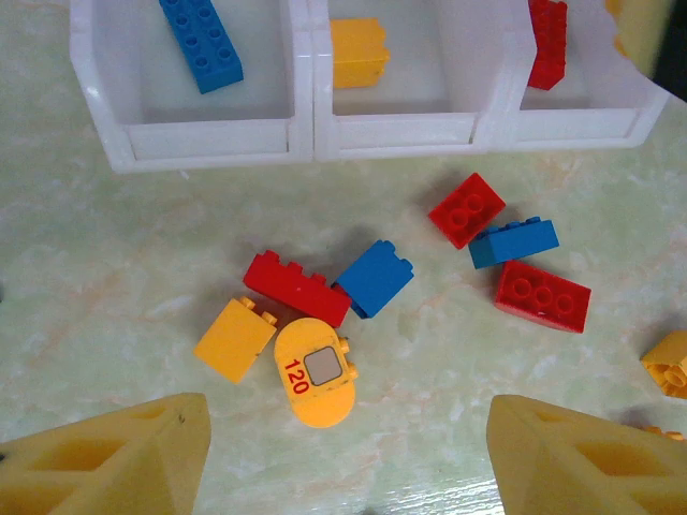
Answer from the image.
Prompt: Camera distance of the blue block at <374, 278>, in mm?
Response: ~258mm

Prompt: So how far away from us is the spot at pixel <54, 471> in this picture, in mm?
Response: ~63mm

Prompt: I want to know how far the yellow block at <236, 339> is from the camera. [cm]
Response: ~24.0cm

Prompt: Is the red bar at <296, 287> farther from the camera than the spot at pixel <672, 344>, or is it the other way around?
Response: the spot at pixel <672, 344>

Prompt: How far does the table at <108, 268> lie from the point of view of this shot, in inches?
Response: ~10.5in

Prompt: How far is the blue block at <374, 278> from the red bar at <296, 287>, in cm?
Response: ~4.7cm

